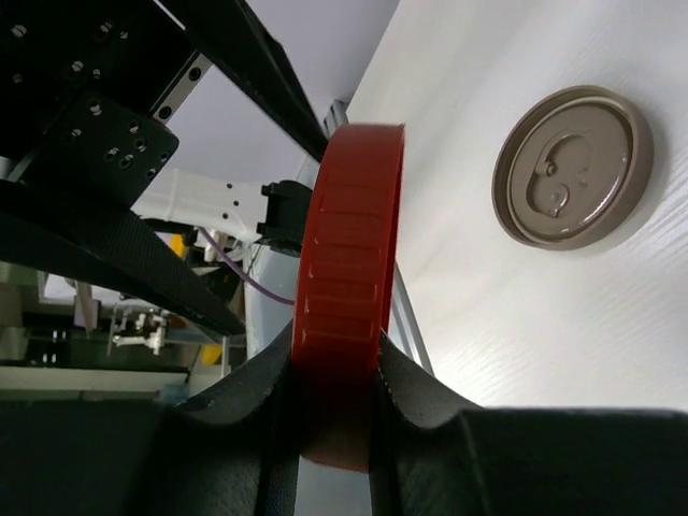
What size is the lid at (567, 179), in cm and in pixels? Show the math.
Real size ≈ 11.2 cm
Endpoints: (535, 245), (611, 92)
Size in pixels = √((611 - 535)² + (245 - 92)²) = 171 px
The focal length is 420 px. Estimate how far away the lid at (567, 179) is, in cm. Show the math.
Distance = focal length · real size / size in pixels = 420 · 11.2 / 171 = 27.5 cm
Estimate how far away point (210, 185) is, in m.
0.479
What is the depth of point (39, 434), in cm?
3.2
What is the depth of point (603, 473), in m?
0.031
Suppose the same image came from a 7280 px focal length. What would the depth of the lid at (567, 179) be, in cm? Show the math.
Distance = focal length · real size / size in pixels = 7280 · 11.2 / 171 = 476.8 cm
